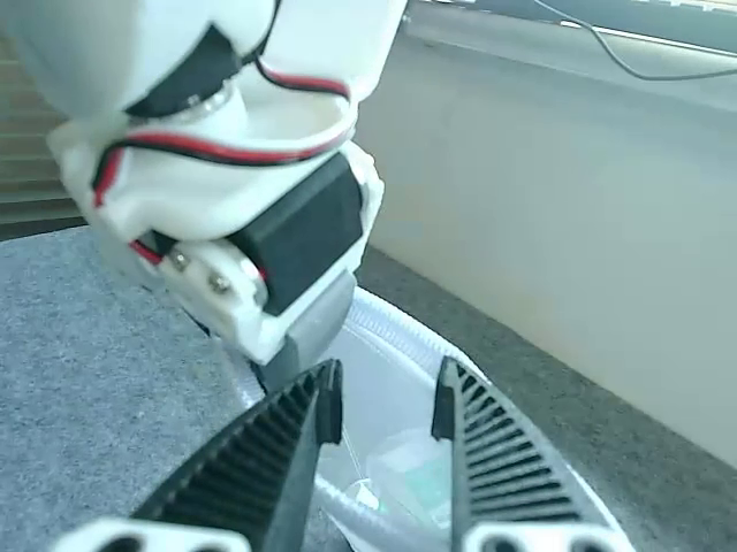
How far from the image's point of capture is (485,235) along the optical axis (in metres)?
0.521

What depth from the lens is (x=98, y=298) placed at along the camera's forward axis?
0.451 metres

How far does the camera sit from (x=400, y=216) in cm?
60.2

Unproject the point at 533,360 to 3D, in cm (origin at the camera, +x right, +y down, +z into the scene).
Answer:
(13.9, 7.7, 47.7)

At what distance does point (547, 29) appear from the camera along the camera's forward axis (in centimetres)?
42.3

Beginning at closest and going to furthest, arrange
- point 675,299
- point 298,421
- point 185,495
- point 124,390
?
point 185,495 → point 298,421 → point 124,390 → point 675,299

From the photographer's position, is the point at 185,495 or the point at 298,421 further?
the point at 298,421

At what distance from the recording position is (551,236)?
0.470 m

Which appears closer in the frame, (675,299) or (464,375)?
(464,375)

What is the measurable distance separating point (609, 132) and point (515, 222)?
0.114 m

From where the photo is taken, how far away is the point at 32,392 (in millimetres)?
349

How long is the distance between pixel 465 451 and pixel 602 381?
0.413 metres

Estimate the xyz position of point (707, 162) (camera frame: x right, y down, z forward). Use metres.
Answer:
(0.231, -0.081, 0.370)

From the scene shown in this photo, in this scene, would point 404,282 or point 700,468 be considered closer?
point 700,468

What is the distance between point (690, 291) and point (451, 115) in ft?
0.888

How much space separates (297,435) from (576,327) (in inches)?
16.35

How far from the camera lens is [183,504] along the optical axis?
8.0 cm

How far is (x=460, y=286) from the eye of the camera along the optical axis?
0.557 meters

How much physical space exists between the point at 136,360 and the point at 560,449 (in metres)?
0.323

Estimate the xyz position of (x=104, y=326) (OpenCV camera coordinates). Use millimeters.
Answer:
(-224, 40, 420)

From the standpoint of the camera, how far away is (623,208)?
1.374ft

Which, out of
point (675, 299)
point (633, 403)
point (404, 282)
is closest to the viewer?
point (675, 299)

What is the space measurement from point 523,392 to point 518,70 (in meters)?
0.282
